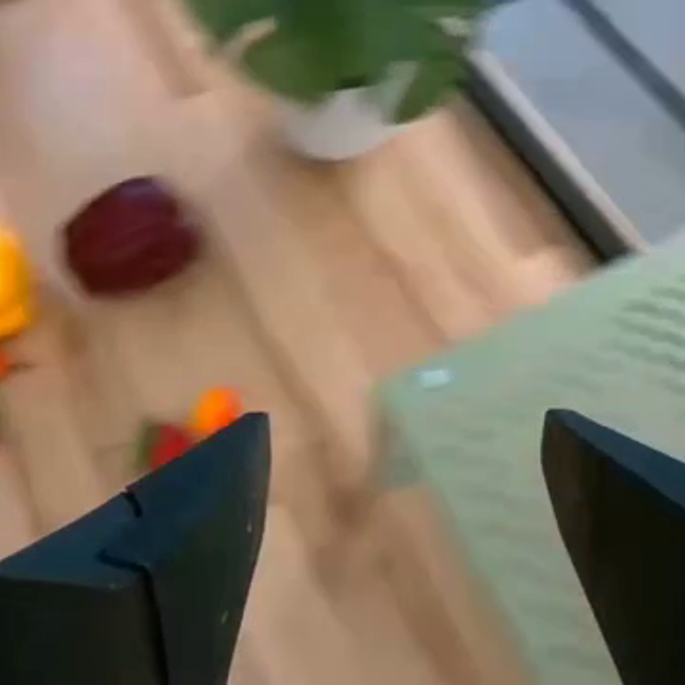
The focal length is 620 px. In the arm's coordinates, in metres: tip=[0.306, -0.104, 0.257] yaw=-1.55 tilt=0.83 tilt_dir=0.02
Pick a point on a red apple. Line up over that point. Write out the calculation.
Red apple: pixel (130, 234)
Spot straight below the gripper: (382, 586)
Gap right in the image ≈ -0.149 m
Gap up in the image ≈ 0.188 m
Image right, in the arm's axes = (cos(yaw), sin(yaw)) = (cos(-1.55), sin(-1.55)) = (0.021, -1.000)
Image up, in the arm's axes = (-sin(yaw), cos(yaw)) = (1.000, 0.021)
Move = gap right × image right + gap up × image up = -0.149 × (0.021, -1.000) + 0.188 × (1.000, 0.021) = (0.185, 0.153) m
Goal = tip + move = (0.306, -0.104) + (0.185, 0.153) = (0.491, 0.049) m
Length of the move = √(0.185² + 0.153²) = 0.240 m
Lined up before the move (within 0.02 m)? 0.240 ≥ 0.02, so no
